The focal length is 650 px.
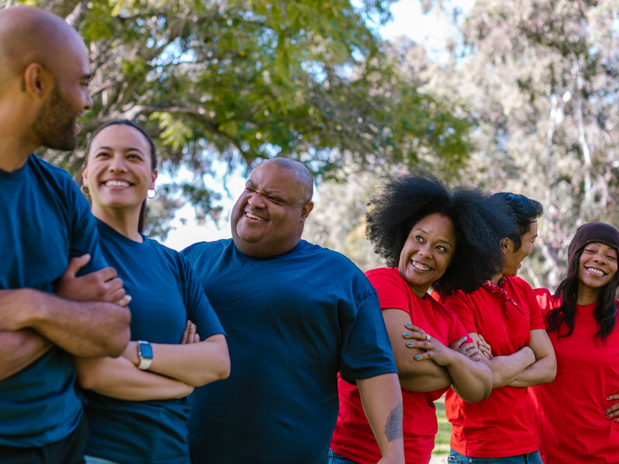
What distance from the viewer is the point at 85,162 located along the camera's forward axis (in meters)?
2.86

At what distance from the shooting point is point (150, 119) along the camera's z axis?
446 inches

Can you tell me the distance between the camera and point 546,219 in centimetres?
2838

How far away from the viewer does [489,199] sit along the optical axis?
12.8 feet

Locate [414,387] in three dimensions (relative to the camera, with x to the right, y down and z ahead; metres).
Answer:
(0.52, 0.77, 3.24)

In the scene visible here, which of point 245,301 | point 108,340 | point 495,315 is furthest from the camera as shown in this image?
point 495,315

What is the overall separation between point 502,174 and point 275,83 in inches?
886

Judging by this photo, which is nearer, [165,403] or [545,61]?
[165,403]

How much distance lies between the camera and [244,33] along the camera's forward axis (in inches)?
429

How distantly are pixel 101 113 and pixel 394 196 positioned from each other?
8.38 meters

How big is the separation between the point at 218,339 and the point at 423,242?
1441mm

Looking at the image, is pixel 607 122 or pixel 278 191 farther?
pixel 607 122

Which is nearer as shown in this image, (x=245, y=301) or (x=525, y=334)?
(x=245, y=301)

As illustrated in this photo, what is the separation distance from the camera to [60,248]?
2108 millimetres

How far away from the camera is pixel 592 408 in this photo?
408cm

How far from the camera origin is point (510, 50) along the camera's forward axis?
1018 inches

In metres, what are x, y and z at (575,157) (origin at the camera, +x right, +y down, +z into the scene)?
(11.58, -3.25, 28.82)

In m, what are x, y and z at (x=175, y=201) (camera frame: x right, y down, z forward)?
(-4.14, -0.95, 19.69)

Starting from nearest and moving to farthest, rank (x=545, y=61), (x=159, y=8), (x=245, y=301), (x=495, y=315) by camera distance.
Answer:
1. (x=245, y=301)
2. (x=495, y=315)
3. (x=159, y=8)
4. (x=545, y=61)

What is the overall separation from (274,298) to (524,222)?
2071 mm

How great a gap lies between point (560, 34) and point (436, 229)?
77.8ft

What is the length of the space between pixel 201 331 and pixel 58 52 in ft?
4.10

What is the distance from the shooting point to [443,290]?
382cm
